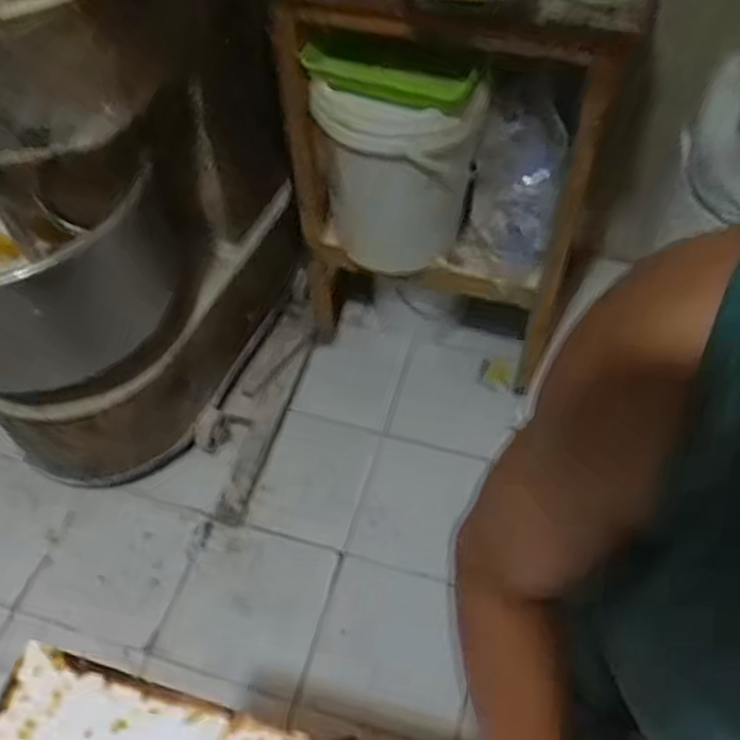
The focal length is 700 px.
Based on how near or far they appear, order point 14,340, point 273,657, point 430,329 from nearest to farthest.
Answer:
point 14,340 → point 273,657 → point 430,329

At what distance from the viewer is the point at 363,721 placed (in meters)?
1.26

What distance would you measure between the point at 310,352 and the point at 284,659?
0.71 metres

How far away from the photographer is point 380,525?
4.833 feet

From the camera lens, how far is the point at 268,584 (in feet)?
4.67

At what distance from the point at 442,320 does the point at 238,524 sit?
2.267ft

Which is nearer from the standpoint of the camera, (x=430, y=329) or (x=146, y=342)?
(x=146, y=342)

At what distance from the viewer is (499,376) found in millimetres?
1639

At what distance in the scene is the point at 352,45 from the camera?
1106 millimetres

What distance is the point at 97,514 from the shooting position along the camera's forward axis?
147.8 centimetres

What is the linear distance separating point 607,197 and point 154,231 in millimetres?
865

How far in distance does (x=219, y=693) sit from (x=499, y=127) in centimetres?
115.8

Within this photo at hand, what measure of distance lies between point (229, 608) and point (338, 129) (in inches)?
37.02

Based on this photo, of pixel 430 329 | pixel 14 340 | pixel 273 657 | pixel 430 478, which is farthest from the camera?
pixel 430 329

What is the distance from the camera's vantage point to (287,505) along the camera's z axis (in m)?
1.50

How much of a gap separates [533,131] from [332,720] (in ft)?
3.70

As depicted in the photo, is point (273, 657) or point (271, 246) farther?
point (271, 246)

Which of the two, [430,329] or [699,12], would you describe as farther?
[430,329]

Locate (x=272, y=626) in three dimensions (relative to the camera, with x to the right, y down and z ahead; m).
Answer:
(-0.197, 0.520, 1.412)

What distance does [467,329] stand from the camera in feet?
5.76

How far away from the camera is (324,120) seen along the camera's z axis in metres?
1.14

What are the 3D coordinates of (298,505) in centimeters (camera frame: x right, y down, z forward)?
(-15.4, 29.2, 150.2)

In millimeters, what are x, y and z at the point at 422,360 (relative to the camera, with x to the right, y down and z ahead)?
(127, -22, 1682)
